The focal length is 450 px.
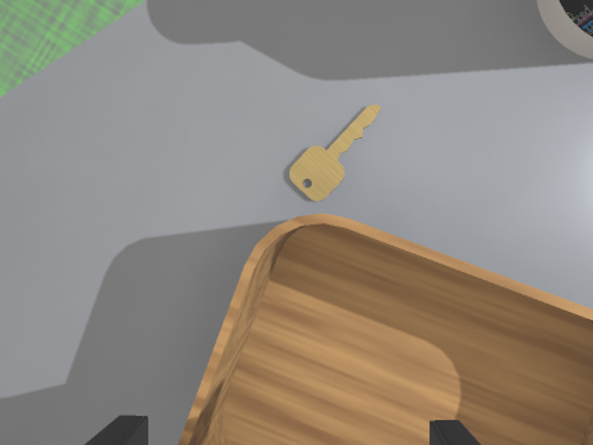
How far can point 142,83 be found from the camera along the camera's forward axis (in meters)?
0.202

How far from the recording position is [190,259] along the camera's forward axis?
0.201 m

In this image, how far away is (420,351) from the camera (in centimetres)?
19.0

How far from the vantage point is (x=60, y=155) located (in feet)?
0.675

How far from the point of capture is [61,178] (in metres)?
0.206

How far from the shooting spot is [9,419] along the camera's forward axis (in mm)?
209

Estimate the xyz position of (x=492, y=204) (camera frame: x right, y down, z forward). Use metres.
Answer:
(0.084, -0.008, 0.190)

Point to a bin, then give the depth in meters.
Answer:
[409, 362], 0.191 meters

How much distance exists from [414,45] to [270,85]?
6.5cm

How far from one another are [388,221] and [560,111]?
0.282 feet

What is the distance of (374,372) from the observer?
192 millimetres

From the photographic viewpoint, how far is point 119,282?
0.204 meters

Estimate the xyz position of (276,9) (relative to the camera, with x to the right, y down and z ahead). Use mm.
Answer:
(-9, -94, 197)

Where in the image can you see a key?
(326, 161)

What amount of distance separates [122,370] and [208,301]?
51 millimetres

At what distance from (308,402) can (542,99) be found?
16.4 centimetres
